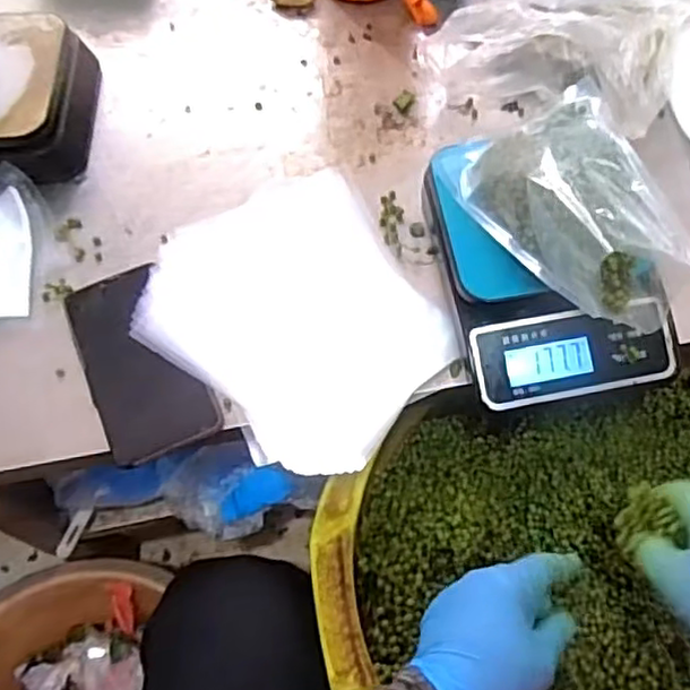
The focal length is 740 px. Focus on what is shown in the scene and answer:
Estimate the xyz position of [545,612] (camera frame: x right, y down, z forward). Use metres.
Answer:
(0.122, 0.160, 0.440)

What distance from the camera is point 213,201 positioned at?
638 millimetres

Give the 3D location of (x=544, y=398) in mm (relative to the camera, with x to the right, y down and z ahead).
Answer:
(144, 38, 518)

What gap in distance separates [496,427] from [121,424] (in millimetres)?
297

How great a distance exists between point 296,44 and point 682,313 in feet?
1.452

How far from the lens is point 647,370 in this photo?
0.509 m

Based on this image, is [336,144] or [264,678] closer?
[264,678]

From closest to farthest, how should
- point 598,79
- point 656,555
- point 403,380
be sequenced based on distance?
1. point 656,555
2. point 403,380
3. point 598,79

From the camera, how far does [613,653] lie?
1.686 feet

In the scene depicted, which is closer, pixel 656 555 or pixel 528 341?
pixel 656 555

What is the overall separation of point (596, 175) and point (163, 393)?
13.23 inches

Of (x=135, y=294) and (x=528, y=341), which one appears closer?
(x=528, y=341)

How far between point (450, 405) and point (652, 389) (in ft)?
0.569

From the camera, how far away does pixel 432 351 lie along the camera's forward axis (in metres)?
0.555

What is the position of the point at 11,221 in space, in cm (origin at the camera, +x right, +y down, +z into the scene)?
(-25.9, -9.9, 62.0)

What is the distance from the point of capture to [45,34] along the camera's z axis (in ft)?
2.212

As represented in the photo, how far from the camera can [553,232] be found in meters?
0.467

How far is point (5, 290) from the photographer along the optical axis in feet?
1.980

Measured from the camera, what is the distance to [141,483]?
0.728m

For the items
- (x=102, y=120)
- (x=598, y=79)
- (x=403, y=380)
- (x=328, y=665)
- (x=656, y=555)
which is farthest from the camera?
(x=102, y=120)

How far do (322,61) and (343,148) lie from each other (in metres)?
0.112

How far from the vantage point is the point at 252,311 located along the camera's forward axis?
582mm

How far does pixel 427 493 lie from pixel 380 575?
7.5cm
